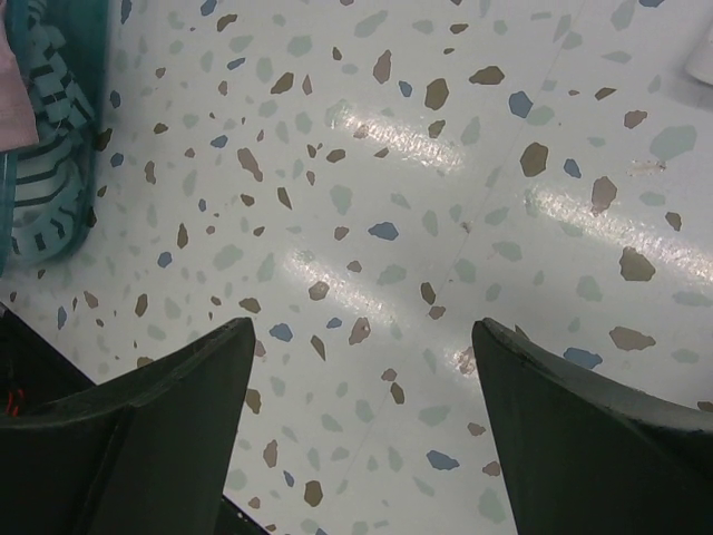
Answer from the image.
- fingers to the striped fabric @ x=50, y=194 how far
Roughly is fine. Tell me briefly.
- 33 centimetres from the fingertips.
